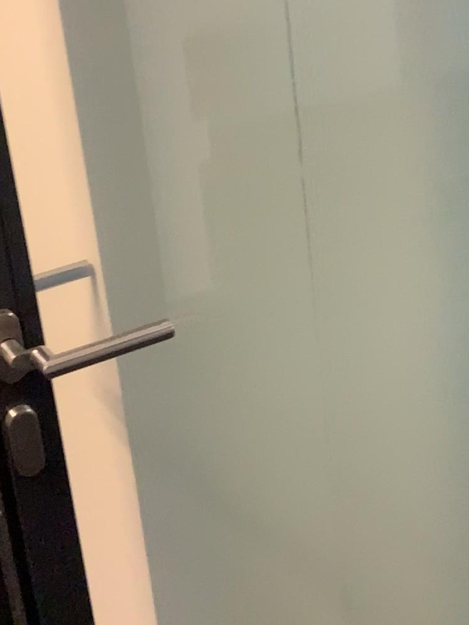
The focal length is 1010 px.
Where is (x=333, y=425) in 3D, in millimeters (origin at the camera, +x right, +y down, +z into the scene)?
(132, 149, 1373)

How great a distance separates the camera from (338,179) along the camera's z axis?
4.14 ft

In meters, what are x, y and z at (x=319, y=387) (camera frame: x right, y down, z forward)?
(0.11, 0.10, 1.34)

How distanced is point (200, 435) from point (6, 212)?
17.6 inches

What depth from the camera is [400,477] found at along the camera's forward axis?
147cm

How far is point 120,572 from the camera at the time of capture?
4.31 ft

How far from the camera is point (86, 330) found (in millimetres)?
1176

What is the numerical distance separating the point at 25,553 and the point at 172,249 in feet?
1.19

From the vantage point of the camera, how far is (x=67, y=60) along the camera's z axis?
1.03 m

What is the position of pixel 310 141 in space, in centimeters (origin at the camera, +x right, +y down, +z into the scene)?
(9, -21, 122)

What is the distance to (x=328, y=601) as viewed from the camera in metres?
1.45

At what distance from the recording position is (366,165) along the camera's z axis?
4.20ft

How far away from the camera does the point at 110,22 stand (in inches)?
40.9

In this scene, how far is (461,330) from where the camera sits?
4.77 ft
